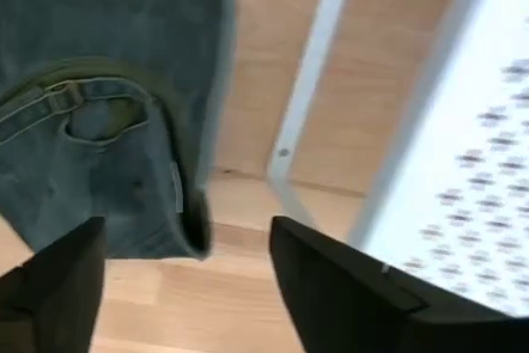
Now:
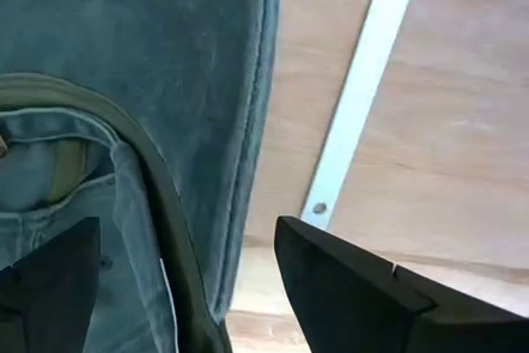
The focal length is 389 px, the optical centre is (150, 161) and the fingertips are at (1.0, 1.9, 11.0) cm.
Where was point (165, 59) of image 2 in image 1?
[179, 50]
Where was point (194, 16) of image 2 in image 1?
[196, 26]
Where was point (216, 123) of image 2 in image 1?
[204, 87]
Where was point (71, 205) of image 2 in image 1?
[119, 140]
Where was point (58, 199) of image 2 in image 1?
[112, 135]
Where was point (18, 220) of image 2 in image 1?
[89, 145]
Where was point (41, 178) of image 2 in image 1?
[102, 122]
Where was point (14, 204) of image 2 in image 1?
[88, 135]
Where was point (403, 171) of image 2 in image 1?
[340, 129]
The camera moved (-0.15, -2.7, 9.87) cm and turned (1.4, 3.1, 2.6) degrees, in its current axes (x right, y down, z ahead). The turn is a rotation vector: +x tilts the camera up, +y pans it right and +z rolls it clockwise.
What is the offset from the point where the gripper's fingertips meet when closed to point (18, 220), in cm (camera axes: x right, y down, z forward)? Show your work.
Match in image 1: (89, 145)
Lens distortion: small
Corrected for the turn = (89, 145) rotated by (-1.4, -3.1, -2.6) degrees = (67, 158)
Parallax in y = 158 - 220 = -62 px
Pixels from centre = 158 - 161 = -3 px
Depth = (focal length × move down - pixels from centre × move ahead) / parallax = (389 × (-2.7) - (-3) × 9.87) / (-62) = (-1050.3 - (-29.61)) / (-62) = -1020.69 / (-62) = 16.5 cm
Right of the camera = (x - centre x) × depth / focal length = (18 - 150) × 16.5 / 389 = -5.6 cm
Down from the camera = (y - centre y) × depth / focal length = (220 - 161) × 16.5 / 389 = 2.5 cm
From the fingertips = (right, down, depth) - fingertips = (-5.6, 2.5, 16.5) - (1.0, 1.9, 11.0) = (-6.6, 0.6, 5.5) cm
Would the fingertips close on that exact spot? no
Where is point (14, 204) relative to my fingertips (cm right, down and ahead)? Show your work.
Match in image 1: (88, 135)
Lens distortion: small
Corrected for the turn = (88, 135) rotated by (-1.4, -3.1, -2.6) degrees = (65, 148)
Parallax in y = 148 - 204 = -56 px
Pixels from centre = 148 - 161 = -13 px
Depth = (focal length × move down - pixels from centre × move ahead) / parallax = (389 × (-2.7) - (-13) × 9.87) / (-56) = (-1050.3 - (-128.31)) / (-56) = -921.99 / (-56) = 16.5 cm
Right of the camera = (x - centre x) × depth / focal length = (14 - 150) × 16.5 / 389 = -5.8 cm
Down from the camera = (y - centre y) × depth / focal length = (204 - 161) × 16.5 / 389 = 1.8 cm
From the fingertips = (right, down, depth) - fingertips = (-5.8, 1.8, 16.5) - (1.0, 1.9, 11.0) = (-6.8, -0.1, 5.5) cm
Would the fingertips close on that exact spot? no
